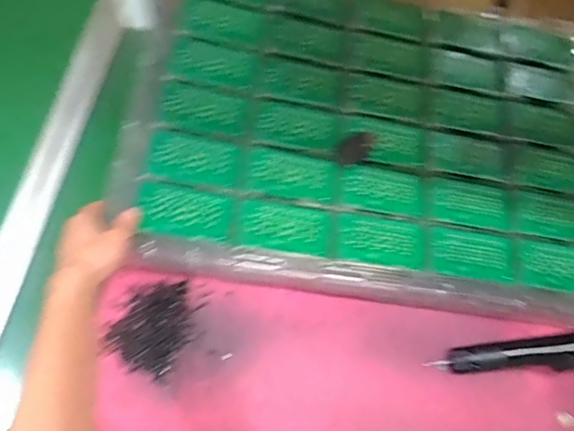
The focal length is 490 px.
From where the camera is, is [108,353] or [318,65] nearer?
[108,353]

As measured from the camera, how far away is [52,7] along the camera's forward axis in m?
0.981

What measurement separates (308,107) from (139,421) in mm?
431

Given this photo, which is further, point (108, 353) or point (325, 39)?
point (325, 39)

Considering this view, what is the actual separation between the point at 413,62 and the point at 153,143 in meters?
0.379

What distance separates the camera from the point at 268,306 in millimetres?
608

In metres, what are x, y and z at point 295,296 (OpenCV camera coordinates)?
(0.011, 0.104, 0.622)

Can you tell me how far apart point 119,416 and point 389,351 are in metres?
0.331

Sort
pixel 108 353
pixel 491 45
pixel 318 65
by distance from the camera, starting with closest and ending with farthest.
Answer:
pixel 108 353, pixel 318 65, pixel 491 45

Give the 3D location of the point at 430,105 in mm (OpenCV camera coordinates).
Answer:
(201, -153, 680)

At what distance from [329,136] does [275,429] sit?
367 millimetres

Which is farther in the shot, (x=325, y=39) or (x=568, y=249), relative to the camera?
(x=325, y=39)

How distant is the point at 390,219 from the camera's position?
59.6 cm

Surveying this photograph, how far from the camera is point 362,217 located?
59.4 centimetres

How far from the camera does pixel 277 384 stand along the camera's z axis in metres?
0.580

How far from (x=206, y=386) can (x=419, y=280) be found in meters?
0.282

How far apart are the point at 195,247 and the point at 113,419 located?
21.2cm

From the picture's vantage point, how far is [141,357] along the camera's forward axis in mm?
570

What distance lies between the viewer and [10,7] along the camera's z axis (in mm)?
952

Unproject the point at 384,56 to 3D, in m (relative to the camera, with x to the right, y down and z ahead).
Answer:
(0.138, -0.222, 0.689)

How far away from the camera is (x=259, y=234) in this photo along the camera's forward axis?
0.570 m

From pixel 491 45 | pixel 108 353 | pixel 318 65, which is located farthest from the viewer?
pixel 491 45

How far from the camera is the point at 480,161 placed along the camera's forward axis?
63.9 centimetres
